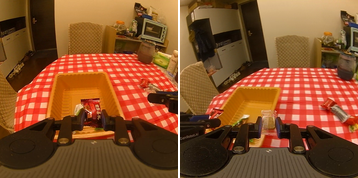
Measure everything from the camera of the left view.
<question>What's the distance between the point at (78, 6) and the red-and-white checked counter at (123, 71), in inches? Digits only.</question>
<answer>46.7</answer>
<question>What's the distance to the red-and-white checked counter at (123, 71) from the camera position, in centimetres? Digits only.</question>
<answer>56.0</answer>
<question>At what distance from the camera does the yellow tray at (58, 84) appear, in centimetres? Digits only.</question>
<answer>38.2</answer>
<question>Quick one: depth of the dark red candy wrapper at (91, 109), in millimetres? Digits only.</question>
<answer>155</answer>
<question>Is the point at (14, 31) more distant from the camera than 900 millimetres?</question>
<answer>yes</answer>
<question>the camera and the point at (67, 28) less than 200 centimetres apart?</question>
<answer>yes</answer>
